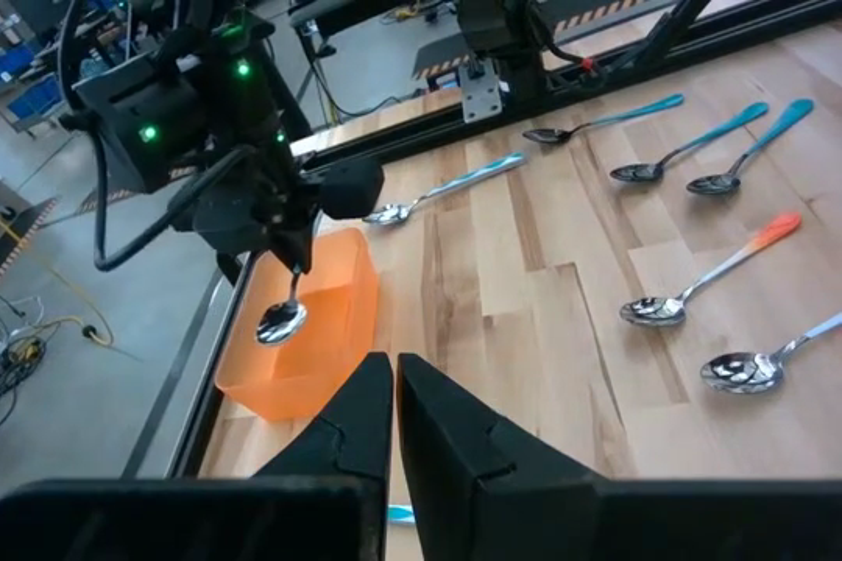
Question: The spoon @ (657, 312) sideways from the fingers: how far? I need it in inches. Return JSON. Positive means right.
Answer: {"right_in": 8.6}

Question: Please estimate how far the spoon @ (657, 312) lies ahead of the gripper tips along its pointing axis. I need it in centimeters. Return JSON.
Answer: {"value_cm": 24.6}

